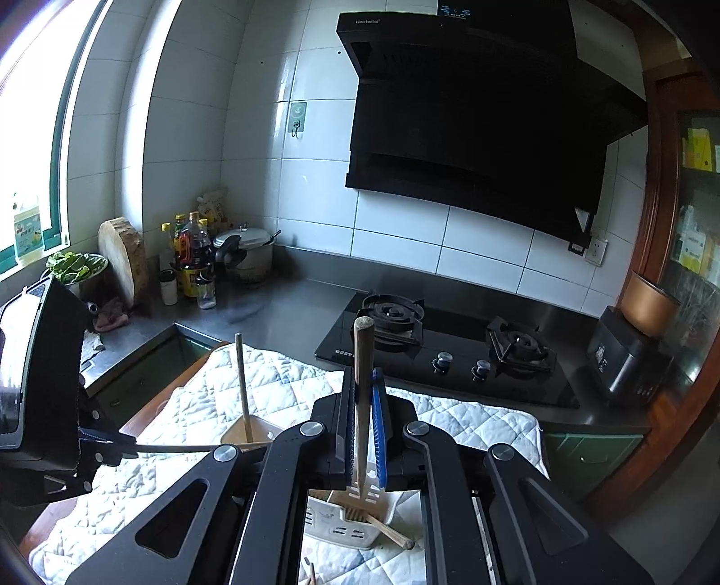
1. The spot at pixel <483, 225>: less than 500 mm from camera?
no
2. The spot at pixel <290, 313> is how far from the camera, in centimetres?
Roughly 84.6 cm from the viewpoint.
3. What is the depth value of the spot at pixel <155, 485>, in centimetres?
Roughly 26.8 cm from the viewpoint.
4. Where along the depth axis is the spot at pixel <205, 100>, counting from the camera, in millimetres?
About 773 mm from the camera.
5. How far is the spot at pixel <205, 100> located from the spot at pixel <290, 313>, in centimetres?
My estimate is 96.7 cm.
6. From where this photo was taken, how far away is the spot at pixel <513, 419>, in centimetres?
Approximately 49.3 cm.
